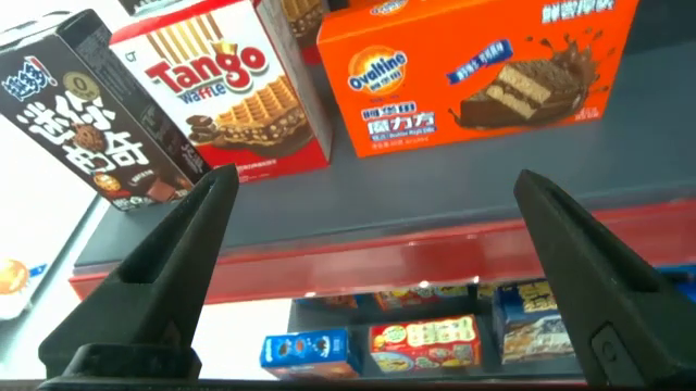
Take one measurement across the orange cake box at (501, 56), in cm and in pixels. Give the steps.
Actual size: about 17.1 cm
Opposite edges: (331, 84), (626, 37)
Size in pixels = sqrt((626 - 331)^2 + (84 - 37)^2) = 299 px
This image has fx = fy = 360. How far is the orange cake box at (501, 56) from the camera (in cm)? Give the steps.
Distance from the camera = focal length * actual size / size in pixels = 360 * 17.1 / 299 = 20.6 cm
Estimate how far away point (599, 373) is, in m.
0.082
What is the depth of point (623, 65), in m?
0.266
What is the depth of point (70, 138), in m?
0.257
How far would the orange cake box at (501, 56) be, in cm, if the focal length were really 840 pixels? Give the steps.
Distance from the camera = focal length * actual size / size in pixels = 840 * 17.1 / 299 = 48.0 cm
